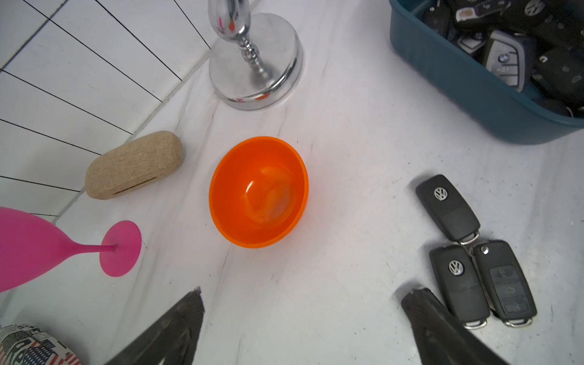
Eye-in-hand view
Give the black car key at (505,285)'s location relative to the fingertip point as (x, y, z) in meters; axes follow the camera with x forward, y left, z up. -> 0.086, -0.183, -0.036
